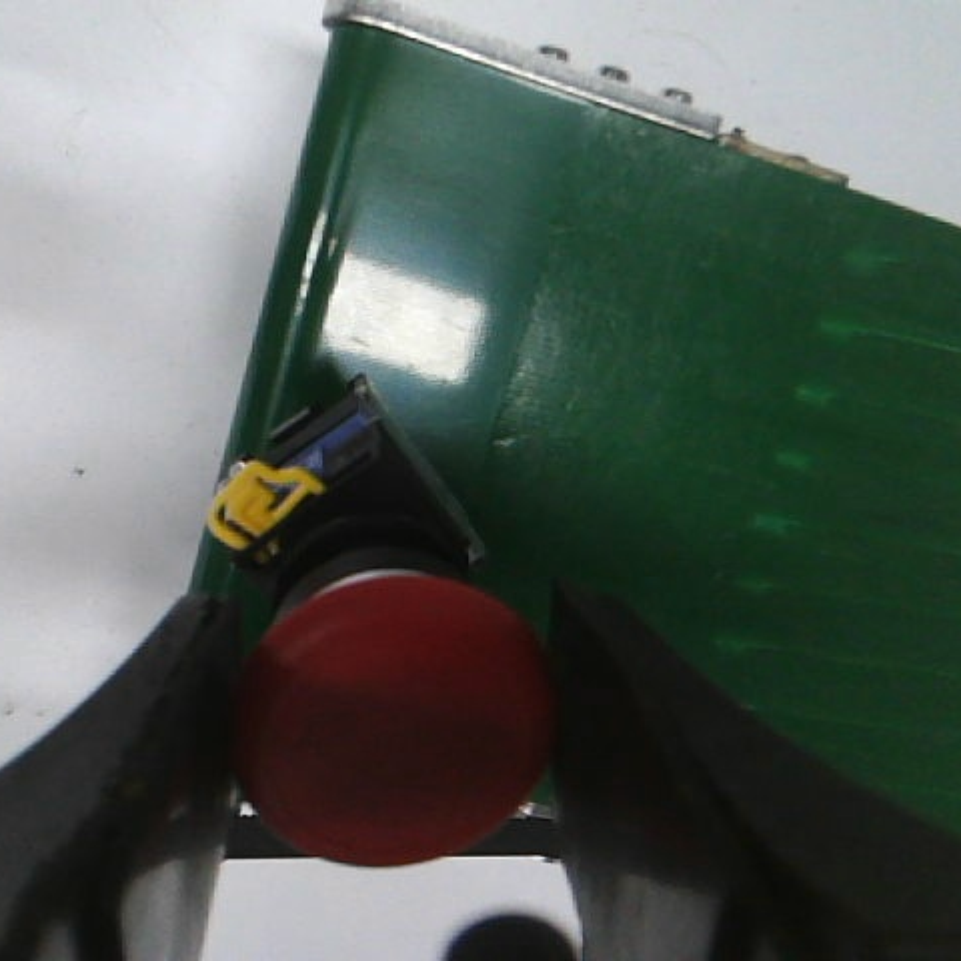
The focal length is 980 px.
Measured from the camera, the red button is 11 cm away.
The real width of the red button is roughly 4 cm.
